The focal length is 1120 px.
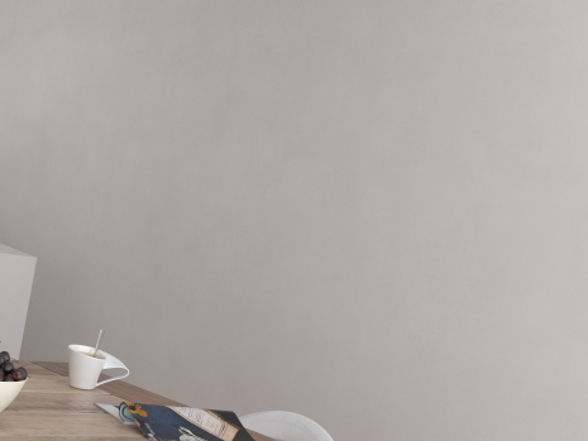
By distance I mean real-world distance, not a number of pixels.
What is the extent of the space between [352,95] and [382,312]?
705 mm

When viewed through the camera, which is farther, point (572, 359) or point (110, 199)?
point (110, 199)

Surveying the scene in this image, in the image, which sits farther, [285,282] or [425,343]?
[285,282]

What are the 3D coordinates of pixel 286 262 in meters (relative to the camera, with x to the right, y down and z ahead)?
(-0.03, 0.14, 3.72)

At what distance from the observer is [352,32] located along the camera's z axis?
364 centimetres

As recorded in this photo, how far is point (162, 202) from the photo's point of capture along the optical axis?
4.21 meters

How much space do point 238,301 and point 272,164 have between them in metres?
0.48

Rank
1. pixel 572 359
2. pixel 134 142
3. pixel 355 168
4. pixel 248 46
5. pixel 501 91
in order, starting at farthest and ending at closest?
pixel 134 142 → pixel 248 46 → pixel 355 168 → pixel 501 91 → pixel 572 359

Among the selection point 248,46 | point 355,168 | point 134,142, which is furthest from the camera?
point 134,142

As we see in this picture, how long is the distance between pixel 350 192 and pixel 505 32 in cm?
70

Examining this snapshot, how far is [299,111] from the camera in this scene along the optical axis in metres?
3.77

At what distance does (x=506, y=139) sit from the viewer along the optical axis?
318 centimetres

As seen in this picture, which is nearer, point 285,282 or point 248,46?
point 285,282

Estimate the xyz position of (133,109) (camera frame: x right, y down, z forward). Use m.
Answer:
(-0.64, -0.44, 4.42)

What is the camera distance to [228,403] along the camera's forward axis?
3832 mm

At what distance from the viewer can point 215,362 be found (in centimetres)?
390

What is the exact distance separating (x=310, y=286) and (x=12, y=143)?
2010 mm

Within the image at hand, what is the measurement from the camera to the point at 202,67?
4146 millimetres

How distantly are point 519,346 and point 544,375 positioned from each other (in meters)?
0.10

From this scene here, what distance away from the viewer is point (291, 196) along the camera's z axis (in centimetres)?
374

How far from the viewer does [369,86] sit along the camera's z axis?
140 inches

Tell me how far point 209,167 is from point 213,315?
1.75 feet

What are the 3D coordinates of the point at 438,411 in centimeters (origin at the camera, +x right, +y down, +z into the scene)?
(40, 53, 324)
